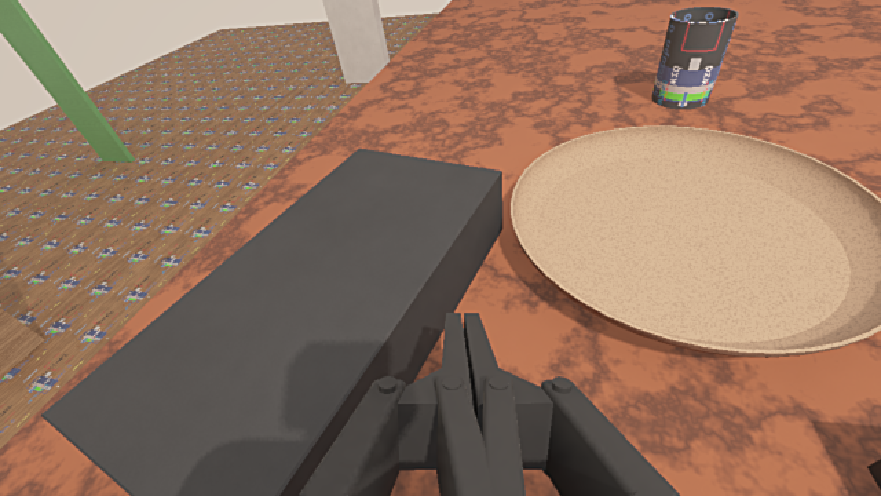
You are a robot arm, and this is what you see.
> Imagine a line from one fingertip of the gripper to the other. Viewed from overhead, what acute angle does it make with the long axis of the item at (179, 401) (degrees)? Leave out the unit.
62
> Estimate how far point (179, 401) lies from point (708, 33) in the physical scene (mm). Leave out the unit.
404
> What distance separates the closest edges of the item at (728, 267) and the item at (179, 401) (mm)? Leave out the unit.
5
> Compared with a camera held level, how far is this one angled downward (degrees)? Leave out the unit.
42
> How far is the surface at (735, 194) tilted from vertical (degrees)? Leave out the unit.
90
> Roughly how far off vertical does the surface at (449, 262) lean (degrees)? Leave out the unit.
1
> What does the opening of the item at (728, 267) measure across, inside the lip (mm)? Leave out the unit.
185
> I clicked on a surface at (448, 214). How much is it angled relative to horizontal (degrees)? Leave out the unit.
0
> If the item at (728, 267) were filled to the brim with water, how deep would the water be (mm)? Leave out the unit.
17
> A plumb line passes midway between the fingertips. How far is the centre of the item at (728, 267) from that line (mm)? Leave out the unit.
158
